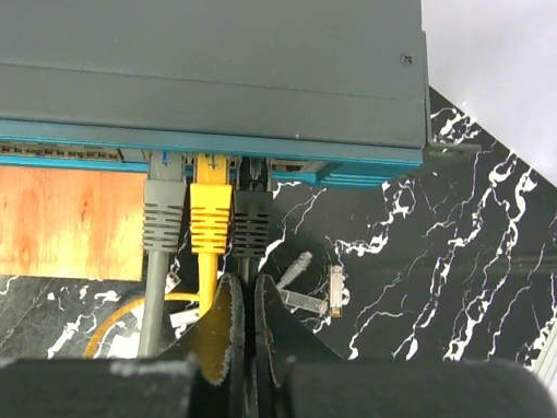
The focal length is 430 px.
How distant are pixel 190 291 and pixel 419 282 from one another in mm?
262

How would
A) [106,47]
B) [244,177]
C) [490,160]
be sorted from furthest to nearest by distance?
[490,160] → [244,177] → [106,47]

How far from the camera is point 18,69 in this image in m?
0.12

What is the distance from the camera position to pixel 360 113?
0.456 ft

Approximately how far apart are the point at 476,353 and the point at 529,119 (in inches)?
10.83

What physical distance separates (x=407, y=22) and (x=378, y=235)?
365 millimetres

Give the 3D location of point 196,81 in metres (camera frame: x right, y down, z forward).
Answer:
(-0.025, -0.038, 0.129)

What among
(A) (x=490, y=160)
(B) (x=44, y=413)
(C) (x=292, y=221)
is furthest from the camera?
(A) (x=490, y=160)

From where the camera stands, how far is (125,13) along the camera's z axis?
0.421 feet

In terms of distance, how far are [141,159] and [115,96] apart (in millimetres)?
28

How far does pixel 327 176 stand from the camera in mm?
160

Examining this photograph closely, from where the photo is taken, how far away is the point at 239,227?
142 mm

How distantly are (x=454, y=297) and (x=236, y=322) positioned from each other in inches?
18.51

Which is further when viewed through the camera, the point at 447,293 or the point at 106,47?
the point at 447,293

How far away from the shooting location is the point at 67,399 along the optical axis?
3.1 cm

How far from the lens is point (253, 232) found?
0.14 meters

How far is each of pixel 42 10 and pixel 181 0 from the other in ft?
0.14

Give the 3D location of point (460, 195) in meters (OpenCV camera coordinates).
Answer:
(0.220, -0.016, 0.529)

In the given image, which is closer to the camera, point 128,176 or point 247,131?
point 247,131

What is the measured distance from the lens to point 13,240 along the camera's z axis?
385 millimetres

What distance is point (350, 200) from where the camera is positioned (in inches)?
19.34

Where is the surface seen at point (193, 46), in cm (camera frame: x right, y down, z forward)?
(-2.6, -4.9, 13.1)
